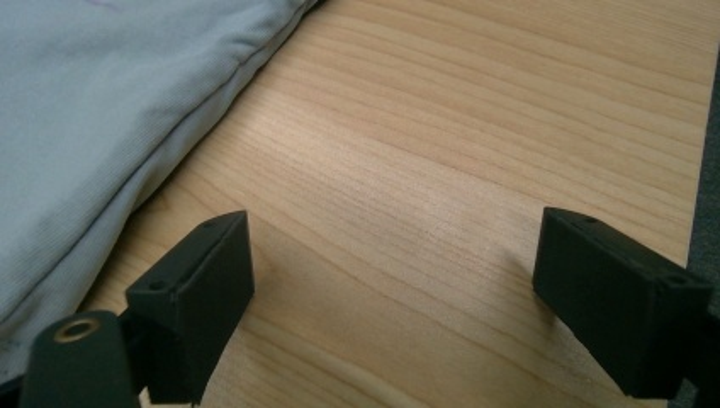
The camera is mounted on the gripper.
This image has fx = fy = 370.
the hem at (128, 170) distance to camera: 108 millimetres
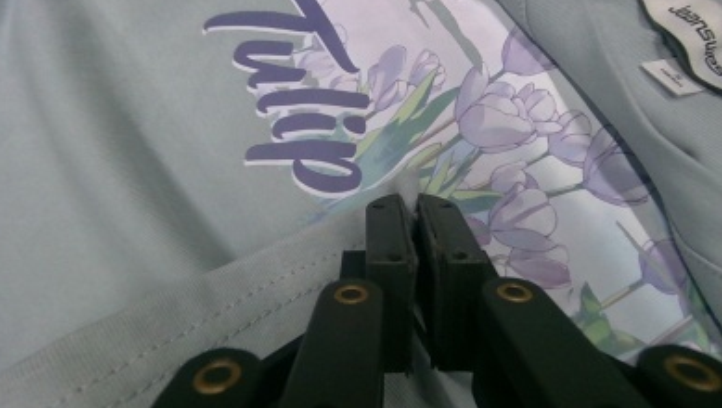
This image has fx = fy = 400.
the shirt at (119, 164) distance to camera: 102 millimetres
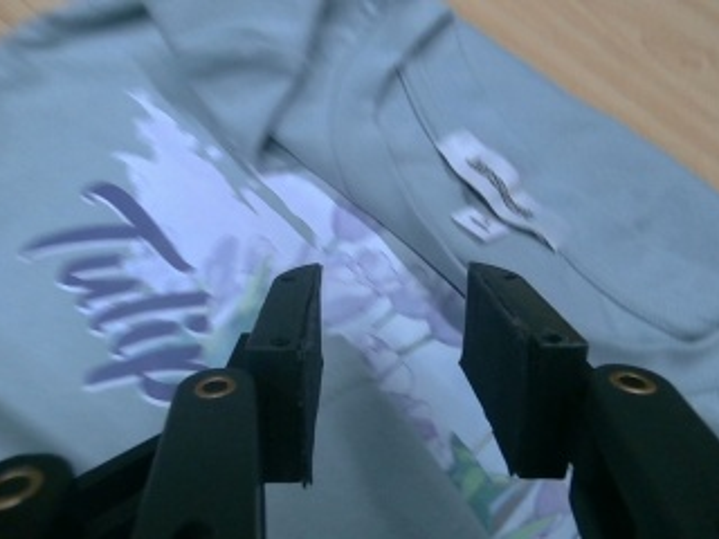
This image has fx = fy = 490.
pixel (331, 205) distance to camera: 167 millimetres
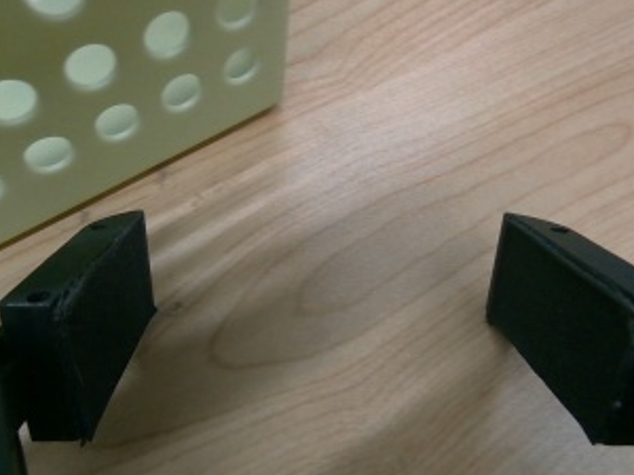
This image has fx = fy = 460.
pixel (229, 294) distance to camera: 102 millimetres
